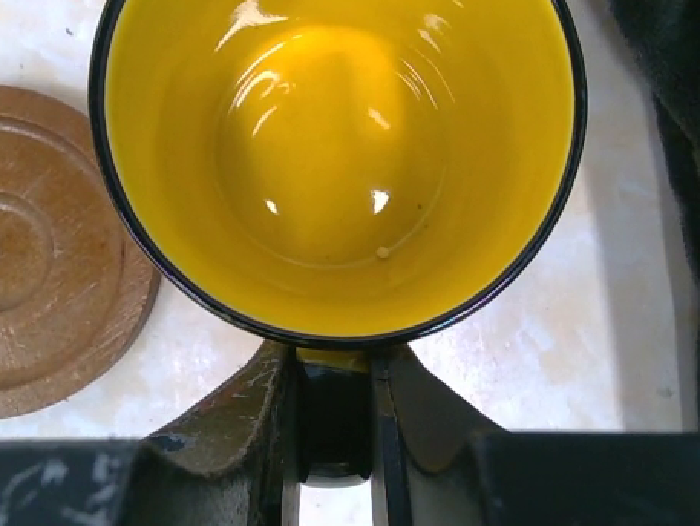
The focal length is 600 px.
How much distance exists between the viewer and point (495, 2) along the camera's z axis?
0.112m

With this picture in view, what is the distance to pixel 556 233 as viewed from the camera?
223mm

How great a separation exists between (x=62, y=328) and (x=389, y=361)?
5.40 inches

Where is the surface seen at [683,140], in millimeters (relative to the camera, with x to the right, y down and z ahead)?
(122, -45, 215)

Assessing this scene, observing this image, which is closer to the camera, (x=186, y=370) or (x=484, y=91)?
(x=484, y=91)

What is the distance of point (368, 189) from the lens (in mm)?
144

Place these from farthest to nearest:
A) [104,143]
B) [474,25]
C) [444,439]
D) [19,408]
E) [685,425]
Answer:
[685,425] → [19,408] → [474,25] → [104,143] → [444,439]

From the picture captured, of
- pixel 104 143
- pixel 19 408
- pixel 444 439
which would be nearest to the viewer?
pixel 444 439

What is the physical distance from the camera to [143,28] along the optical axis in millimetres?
105

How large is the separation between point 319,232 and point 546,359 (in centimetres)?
12.0

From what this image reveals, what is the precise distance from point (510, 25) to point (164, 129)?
0.233ft

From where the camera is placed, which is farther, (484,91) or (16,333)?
(16,333)

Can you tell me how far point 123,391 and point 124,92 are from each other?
0.134 meters

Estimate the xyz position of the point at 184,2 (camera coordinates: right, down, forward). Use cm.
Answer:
(-3.1, -4.9, 11.2)

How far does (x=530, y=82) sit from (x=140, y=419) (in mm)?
170

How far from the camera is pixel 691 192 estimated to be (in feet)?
0.716

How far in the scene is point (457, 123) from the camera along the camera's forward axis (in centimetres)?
13.6

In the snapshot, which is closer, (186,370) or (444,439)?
(444,439)

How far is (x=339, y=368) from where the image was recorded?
0.115 metres

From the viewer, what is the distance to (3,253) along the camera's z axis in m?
0.200

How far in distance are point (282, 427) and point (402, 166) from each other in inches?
3.12

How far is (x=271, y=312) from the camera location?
0.113 metres

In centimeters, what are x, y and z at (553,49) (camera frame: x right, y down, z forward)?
(3.6, -3.8, 10.5)
